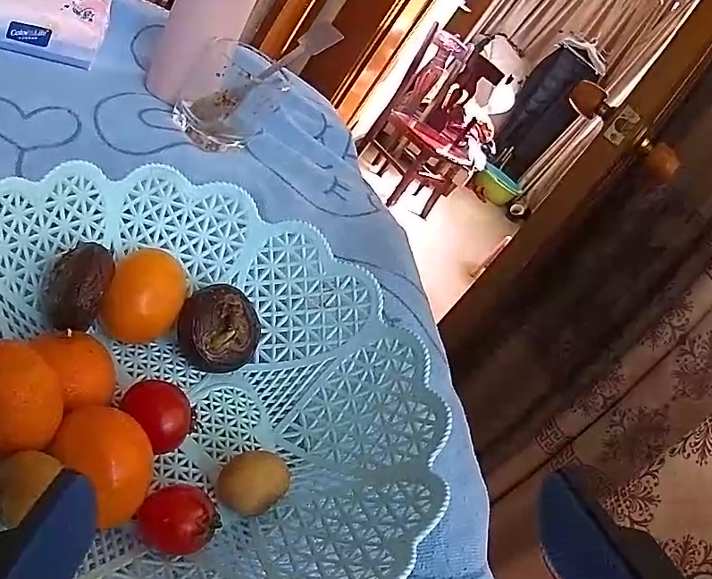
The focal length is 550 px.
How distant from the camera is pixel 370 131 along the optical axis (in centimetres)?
294.7

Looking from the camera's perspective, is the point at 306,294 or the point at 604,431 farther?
the point at 604,431

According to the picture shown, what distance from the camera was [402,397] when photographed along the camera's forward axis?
0.240 metres

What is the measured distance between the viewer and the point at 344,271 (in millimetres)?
273

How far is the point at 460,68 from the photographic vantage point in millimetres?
2911

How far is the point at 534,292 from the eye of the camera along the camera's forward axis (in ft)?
3.540

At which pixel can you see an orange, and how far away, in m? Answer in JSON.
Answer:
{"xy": [108, 456], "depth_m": 0.155}

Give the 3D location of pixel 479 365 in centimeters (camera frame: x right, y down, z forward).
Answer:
(26.6, 15.9, 115.6)

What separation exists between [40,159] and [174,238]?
0.115m

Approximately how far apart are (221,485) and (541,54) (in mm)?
5135

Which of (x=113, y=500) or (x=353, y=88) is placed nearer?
(x=113, y=500)

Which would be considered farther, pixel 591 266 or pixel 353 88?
pixel 353 88

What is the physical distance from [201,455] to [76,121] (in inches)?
9.95

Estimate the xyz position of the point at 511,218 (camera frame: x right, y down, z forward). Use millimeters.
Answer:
(1239, -570, 4246)

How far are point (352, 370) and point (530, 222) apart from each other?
0.560 m

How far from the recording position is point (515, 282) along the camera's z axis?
781 millimetres

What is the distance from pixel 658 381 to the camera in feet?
2.470

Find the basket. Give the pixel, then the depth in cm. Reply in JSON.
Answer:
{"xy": [343, 398], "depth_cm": 25.1}

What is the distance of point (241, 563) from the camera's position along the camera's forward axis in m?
0.176
